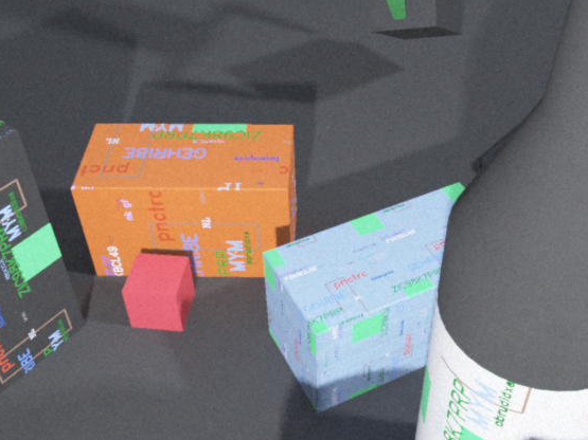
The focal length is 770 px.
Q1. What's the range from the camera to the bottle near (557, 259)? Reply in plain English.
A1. The bottle near (557, 259) lies at roughly 22 centimetres from the camera.

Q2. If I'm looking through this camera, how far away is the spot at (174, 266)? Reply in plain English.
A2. From the lens, the spot at (174, 266) is about 47 centimetres away.

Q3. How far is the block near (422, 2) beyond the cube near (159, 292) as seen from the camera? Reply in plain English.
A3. The difference in camera distance, the block near (422, 2) minus the cube near (159, 292), is 10 centimetres.

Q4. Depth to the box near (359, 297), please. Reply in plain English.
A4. The camera is separated from the box near (359, 297) by 39 centimetres.

